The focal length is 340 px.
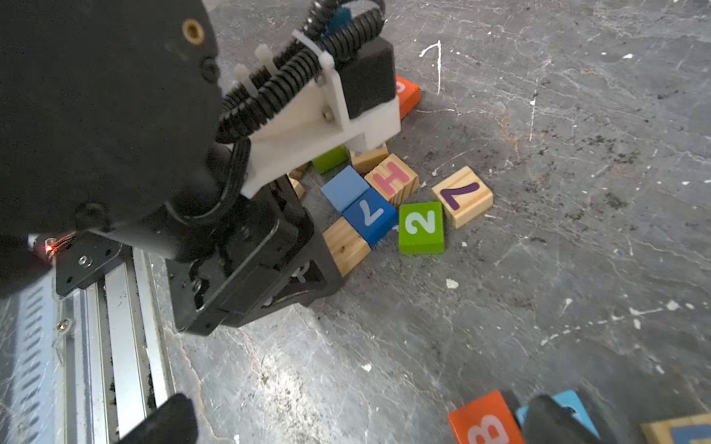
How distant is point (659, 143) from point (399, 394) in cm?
22.5

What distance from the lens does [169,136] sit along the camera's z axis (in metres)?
0.069

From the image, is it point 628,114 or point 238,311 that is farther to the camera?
point 628,114

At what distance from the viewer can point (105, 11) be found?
0.191 ft

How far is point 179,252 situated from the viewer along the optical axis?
0.151 meters

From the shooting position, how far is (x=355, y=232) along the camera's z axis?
0.239 m

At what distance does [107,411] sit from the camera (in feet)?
0.819

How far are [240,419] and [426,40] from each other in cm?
33.9

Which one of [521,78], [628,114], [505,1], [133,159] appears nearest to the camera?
[133,159]

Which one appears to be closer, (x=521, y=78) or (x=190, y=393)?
(x=190, y=393)

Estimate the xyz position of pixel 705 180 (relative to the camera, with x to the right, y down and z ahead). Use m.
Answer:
(0.210, -0.024, 0.197)

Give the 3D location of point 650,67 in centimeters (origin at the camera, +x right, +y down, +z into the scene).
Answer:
(21.9, -10.7, 24.2)

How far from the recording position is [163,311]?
0.278 meters

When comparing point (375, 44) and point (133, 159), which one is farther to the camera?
point (375, 44)

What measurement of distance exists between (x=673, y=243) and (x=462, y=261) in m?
0.116

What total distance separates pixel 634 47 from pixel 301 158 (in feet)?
0.914

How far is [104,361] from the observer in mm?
272

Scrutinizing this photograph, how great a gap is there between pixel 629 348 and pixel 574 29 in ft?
0.803

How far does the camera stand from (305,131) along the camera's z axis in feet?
0.533

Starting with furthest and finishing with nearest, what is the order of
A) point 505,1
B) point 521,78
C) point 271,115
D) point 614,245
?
point 505,1 → point 521,78 → point 614,245 → point 271,115

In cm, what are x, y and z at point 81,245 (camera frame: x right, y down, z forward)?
(-25.3, 2.0, 32.3)

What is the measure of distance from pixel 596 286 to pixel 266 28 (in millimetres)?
450

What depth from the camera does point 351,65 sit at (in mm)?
145
